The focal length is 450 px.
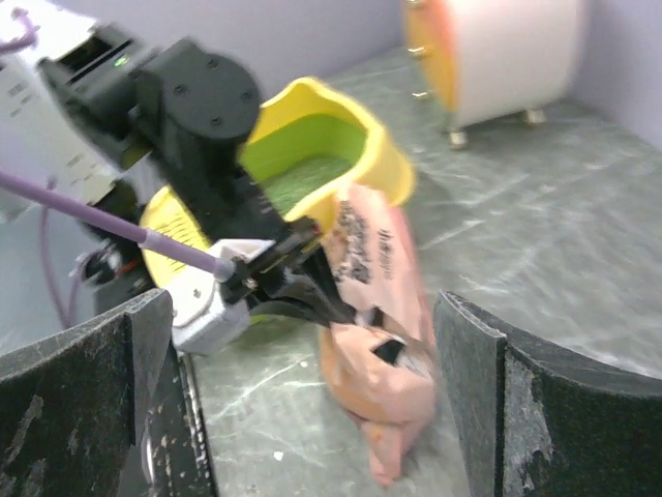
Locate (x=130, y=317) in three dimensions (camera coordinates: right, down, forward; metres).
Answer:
(-0.054, 0.019, 0.120)

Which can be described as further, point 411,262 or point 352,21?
point 352,21

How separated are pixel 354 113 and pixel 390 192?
0.124 meters

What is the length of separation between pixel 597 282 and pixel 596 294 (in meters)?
0.018

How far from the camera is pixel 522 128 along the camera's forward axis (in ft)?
2.361

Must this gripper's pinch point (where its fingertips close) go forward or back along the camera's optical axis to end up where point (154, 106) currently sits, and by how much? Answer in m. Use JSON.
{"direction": "forward", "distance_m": 0.120}

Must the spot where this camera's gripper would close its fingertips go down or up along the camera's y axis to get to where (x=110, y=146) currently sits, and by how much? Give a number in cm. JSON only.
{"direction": "up", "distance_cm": 8.9}

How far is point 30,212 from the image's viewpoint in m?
0.877

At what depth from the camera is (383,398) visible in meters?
0.360

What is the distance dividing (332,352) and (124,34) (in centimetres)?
31.5

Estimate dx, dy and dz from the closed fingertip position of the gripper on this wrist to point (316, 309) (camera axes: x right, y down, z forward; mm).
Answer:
(-2, 30, 207)

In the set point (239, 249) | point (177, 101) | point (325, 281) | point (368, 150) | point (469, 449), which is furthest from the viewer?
point (368, 150)

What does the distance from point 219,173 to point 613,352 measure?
1.458 feet

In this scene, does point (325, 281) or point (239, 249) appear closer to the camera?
point (239, 249)

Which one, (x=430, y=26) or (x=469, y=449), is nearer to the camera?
(x=469, y=449)

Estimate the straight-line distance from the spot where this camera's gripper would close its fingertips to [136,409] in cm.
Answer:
5.8

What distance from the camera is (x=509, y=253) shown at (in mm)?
581

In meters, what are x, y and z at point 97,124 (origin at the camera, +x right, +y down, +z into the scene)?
(-0.162, -0.086, 0.304)

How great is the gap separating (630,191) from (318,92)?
44.4cm

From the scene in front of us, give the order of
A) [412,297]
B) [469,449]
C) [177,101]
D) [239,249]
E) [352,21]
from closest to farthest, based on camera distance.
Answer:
[469,449] < [177,101] < [239,249] < [412,297] < [352,21]

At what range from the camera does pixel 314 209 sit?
20.17 inches

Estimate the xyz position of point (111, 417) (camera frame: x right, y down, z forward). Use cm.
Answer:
(-5.3, 4.1, 10.6)

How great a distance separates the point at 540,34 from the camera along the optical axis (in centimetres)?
57.4

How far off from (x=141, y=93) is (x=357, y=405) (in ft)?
1.037

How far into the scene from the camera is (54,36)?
1.050 feet

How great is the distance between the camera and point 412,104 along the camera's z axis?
824mm

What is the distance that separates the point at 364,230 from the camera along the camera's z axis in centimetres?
45.0
